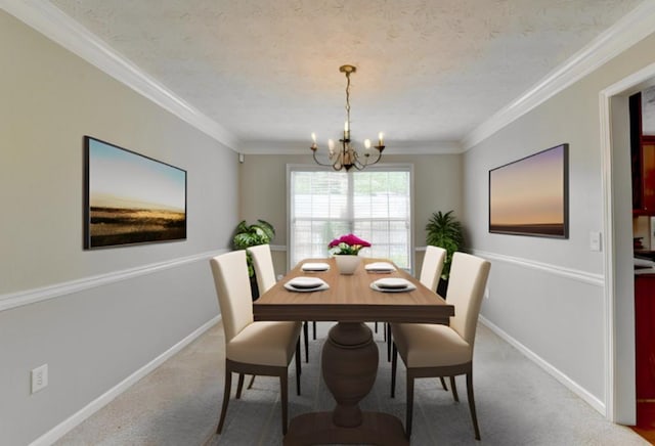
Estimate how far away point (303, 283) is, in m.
2.062
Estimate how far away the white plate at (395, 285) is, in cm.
199.2
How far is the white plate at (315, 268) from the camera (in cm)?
294.5
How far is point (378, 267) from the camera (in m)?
2.867
